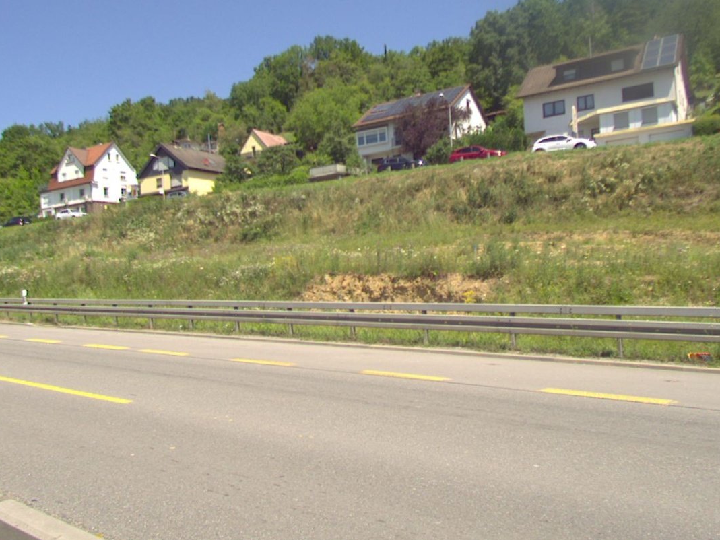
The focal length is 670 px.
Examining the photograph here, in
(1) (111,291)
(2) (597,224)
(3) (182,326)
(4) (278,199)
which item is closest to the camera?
(3) (182,326)

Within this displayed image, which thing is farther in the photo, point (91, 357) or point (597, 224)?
point (597, 224)

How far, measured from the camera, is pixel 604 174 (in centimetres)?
3812

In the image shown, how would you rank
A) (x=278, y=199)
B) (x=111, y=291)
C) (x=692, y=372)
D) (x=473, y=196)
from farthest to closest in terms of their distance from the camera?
(x=278, y=199), (x=473, y=196), (x=111, y=291), (x=692, y=372)

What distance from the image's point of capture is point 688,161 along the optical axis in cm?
3734

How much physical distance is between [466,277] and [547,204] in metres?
19.3

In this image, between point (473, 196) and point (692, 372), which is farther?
point (473, 196)

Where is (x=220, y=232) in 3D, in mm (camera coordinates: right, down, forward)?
(-10094, -2606, 48013)

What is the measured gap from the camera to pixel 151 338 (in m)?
18.4

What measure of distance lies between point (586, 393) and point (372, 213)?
35.6m

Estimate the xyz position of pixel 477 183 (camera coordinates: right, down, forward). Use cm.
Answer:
(713, -512, 4151)

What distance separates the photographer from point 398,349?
13.8 m

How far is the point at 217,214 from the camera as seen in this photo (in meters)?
51.1

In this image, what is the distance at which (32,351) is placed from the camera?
14.9m

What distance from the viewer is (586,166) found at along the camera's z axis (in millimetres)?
39861

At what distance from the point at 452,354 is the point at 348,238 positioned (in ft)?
97.9

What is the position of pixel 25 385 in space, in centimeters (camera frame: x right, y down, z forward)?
(-488, 164, 951)

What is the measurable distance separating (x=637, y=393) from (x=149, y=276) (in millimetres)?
24135

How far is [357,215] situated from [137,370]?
3330 centimetres

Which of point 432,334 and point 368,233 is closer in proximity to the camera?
point 432,334

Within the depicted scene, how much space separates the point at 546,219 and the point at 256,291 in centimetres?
1903

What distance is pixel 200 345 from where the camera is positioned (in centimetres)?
1595

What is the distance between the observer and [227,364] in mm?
11952
